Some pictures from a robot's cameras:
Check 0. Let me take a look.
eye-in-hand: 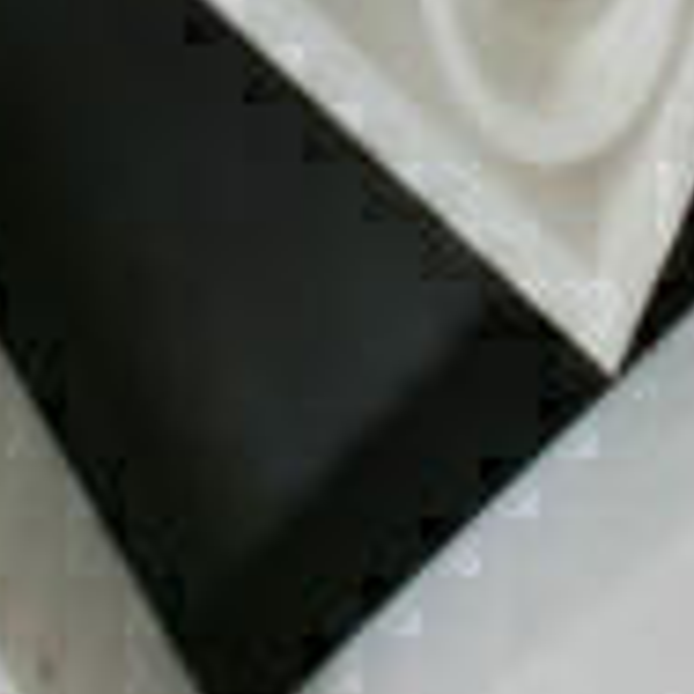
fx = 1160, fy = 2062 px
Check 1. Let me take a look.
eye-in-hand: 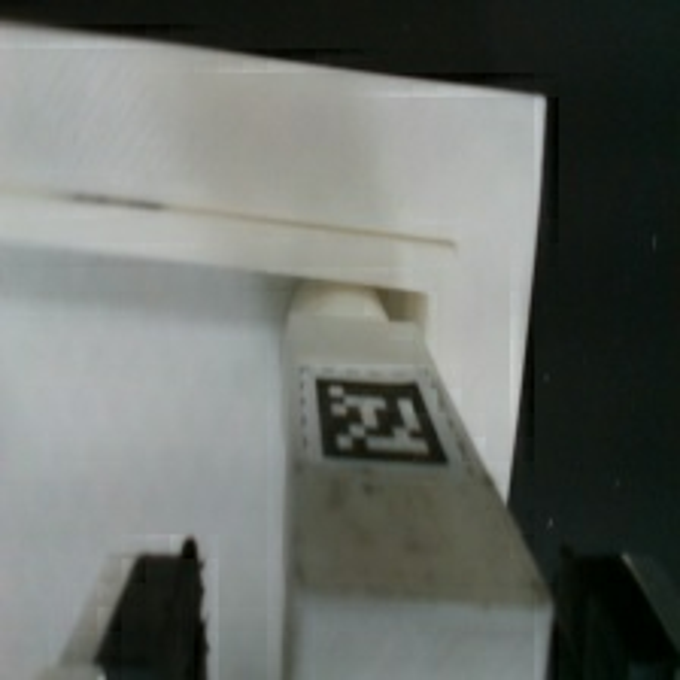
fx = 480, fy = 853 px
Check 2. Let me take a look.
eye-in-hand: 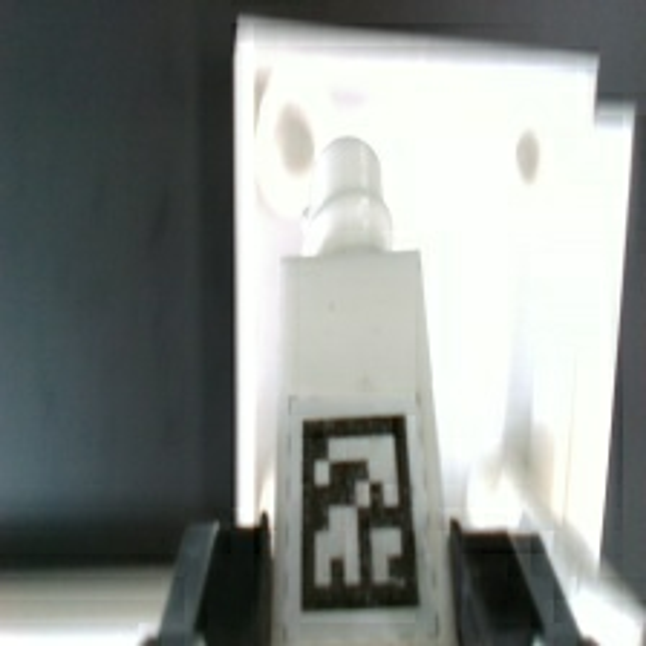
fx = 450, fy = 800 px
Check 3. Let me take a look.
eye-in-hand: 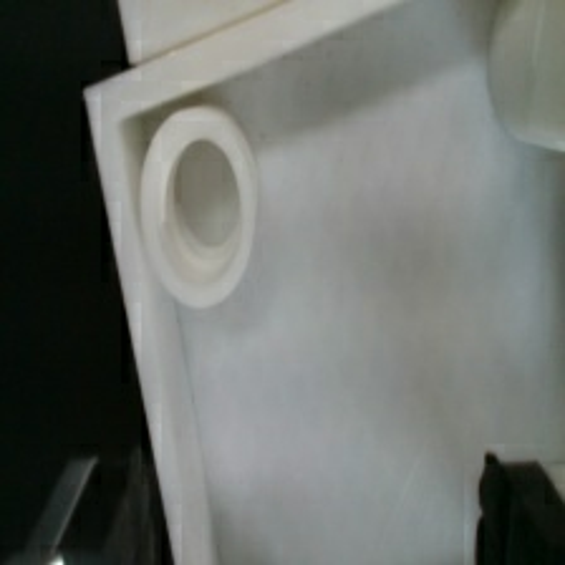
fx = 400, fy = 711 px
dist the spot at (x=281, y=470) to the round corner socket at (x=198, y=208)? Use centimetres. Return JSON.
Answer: {"result_cm": 6.5}
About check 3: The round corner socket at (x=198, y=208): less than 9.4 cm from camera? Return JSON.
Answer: {"result": false}
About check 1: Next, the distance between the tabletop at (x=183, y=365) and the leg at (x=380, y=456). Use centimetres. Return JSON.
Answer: {"result_cm": 8.4}
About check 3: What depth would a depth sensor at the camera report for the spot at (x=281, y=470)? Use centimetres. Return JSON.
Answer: {"result_cm": 15.6}
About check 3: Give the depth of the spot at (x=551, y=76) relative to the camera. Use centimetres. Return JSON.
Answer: {"result_cm": 10.5}
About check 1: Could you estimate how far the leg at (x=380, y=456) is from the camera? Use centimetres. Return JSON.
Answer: {"result_cm": 7.8}
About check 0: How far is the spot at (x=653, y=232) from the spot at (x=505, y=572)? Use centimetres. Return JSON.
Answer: {"result_cm": 5.1}
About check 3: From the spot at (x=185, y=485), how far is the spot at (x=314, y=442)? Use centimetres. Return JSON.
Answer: {"result_cm": 4.9}
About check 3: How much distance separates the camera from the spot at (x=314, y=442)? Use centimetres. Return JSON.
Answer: {"result_cm": 15.4}
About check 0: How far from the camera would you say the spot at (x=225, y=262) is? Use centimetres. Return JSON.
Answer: {"result_cm": 19.6}
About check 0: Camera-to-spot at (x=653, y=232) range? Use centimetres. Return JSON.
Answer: {"result_cm": 15.0}
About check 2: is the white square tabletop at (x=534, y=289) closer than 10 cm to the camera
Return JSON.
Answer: {"result": false}
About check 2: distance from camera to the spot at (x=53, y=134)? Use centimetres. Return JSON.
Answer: {"result_cm": 22.6}
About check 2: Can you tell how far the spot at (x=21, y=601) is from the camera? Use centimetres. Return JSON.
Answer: {"result_cm": 22.3}
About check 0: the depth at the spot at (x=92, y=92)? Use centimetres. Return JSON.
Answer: {"result_cm": 19.0}
